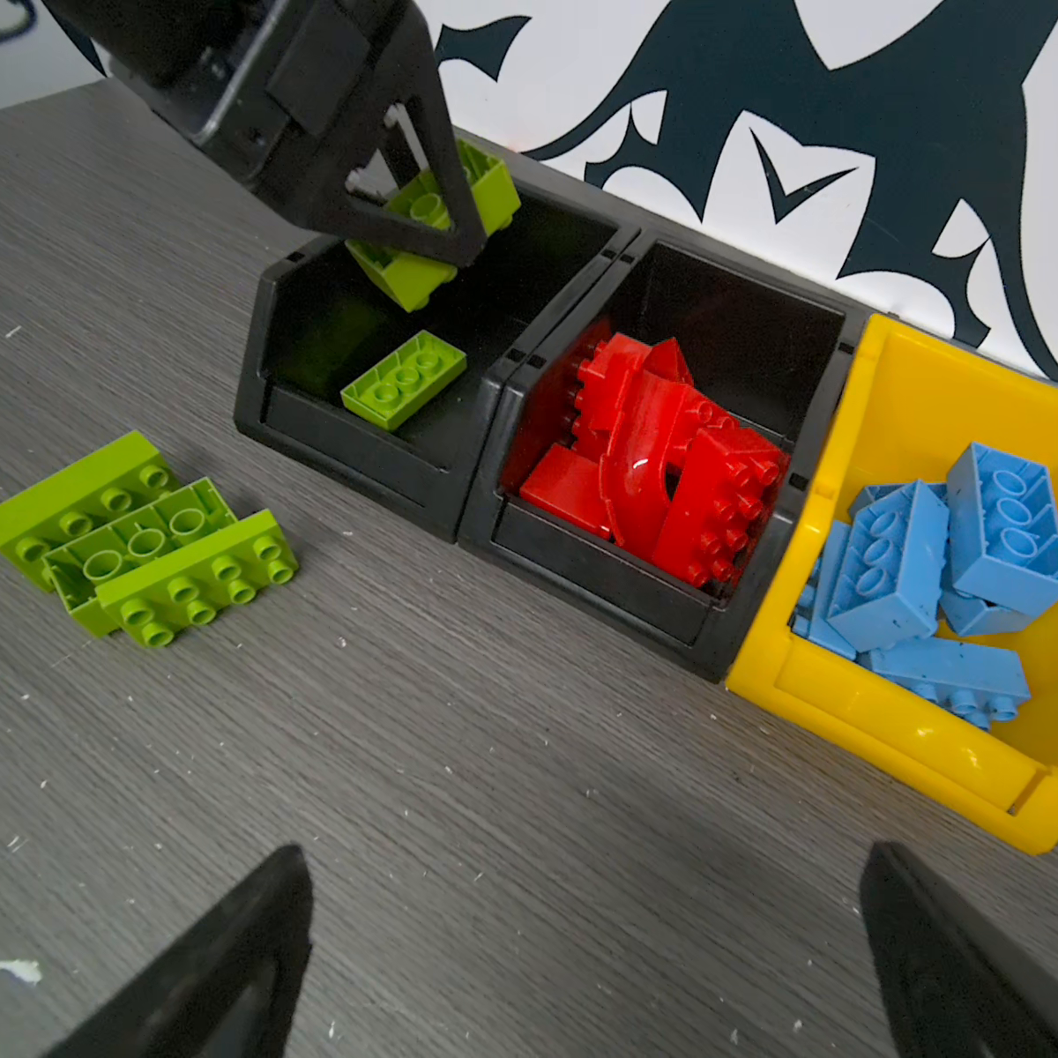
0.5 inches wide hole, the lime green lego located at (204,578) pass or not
No
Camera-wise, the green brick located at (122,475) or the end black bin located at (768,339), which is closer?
The green brick
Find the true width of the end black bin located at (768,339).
11.7 centimeters
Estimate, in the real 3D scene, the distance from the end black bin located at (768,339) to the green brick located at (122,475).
30.0 centimeters
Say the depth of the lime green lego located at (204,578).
23.5 centimeters
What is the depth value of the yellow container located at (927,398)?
28.4 centimeters
